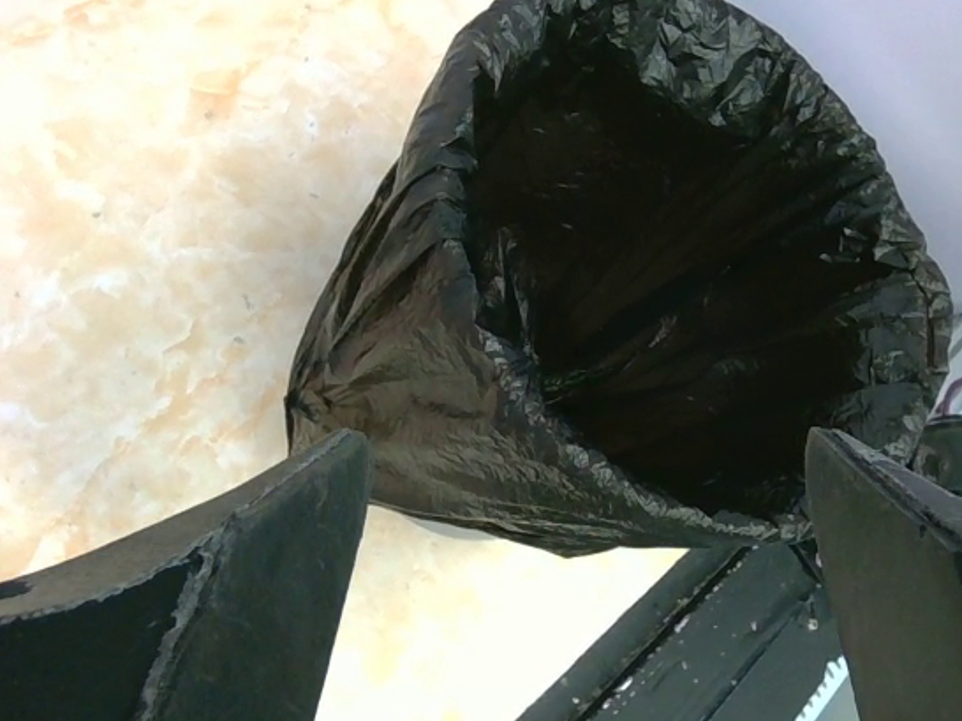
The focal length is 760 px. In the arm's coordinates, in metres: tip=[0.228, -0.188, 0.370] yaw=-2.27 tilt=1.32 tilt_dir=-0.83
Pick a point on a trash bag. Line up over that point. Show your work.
Trash bag: at (636, 288)
Going straight down, the gripper lands at: (305, 598)
Gap right in the image ≈ 0.157 m
Gap up in the image ≈ 0.184 m
Image right, in the arm's axes = (cos(yaw), sin(yaw)) = (cos(-2.27), sin(-2.27)) = (-0.644, -0.765)
Image up, in the arm's axes = (-sin(yaw), cos(yaw)) = (0.765, -0.644)
Move = gap right × image right + gap up × image up = 0.157 × (-0.644, -0.765) + 0.184 × (0.765, -0.644) = (0.040, -0.239) m
Target = tip + move = (0.228, -0.188) + (0.040, -0.239) = (0.268, -0.427) m
Length of the move = √(0.040² + (-0.239)²) = 0.242 m
Lined up already (within 0.02 m)? 0.242 ≥ 0.02, so no
